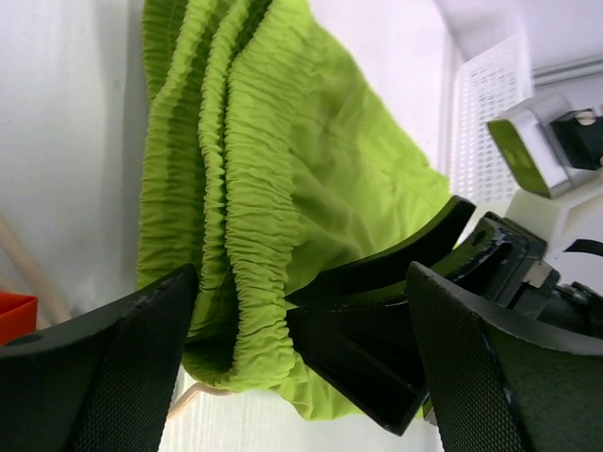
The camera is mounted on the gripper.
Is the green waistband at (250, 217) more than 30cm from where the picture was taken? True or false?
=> false
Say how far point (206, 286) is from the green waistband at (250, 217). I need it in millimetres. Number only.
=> 32
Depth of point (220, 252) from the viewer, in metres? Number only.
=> 0.14
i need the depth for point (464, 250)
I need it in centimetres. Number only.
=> 16
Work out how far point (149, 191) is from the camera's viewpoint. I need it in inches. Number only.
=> 6
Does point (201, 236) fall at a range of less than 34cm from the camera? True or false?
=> true
